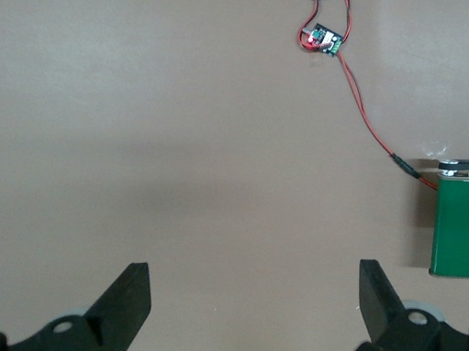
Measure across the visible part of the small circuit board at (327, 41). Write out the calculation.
Actual span ≈ 4.8 cm
Endpoints: (311, 32), (337, 47)
Apparent span = sqrt((337 - 311)^2 + (47 - 32)^2) = 30 px
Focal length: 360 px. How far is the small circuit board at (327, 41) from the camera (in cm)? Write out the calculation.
Distance from the camera = focal length * actual span / apparent span = 360 * 4.8 / 30 = 57.6 cm
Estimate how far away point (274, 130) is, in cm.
58.8
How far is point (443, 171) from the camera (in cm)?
52.8
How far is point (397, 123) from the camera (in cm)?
58.0
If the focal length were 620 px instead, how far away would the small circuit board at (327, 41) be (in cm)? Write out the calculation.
Distance from the camera = focal length * actual span / apparent span = 620 * 4.8 / 30 = 99.2 cm
